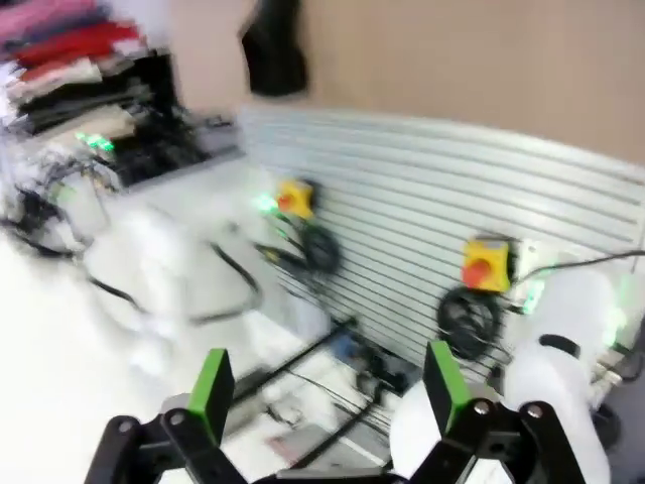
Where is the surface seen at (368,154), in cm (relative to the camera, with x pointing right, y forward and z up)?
(9.2, 73.7, 19.1)

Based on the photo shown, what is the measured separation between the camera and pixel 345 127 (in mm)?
750

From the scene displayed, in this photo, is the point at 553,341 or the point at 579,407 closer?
the point at 579,407

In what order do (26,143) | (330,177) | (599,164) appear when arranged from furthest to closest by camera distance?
(26,143), (330,177), (599,164)

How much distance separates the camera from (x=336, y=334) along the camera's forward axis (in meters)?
0.736

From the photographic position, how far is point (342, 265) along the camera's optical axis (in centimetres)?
95.0

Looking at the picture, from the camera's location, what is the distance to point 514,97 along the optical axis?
1.183 ft

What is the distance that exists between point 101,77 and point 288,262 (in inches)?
58.09

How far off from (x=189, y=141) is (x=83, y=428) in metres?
2.696

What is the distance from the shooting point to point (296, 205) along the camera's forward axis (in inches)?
34.59

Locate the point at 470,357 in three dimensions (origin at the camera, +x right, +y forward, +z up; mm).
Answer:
(304, 696, -229)

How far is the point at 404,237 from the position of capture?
758 millimetres

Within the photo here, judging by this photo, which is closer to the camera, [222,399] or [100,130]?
[222,399]

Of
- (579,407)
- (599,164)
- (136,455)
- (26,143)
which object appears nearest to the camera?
(136,455)

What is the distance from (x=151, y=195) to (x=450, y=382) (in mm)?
1174

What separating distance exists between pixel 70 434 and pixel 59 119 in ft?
4.812

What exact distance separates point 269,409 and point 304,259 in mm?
650

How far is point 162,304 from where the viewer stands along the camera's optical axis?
30.40 inches

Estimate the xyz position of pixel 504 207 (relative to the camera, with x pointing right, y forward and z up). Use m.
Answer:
(0.304, 0.563, 0.067)

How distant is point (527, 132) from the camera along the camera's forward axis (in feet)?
1.207

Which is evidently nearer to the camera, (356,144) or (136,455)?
(136,455)

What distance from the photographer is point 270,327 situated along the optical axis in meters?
1.182

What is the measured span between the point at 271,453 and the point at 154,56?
2030 millimetres
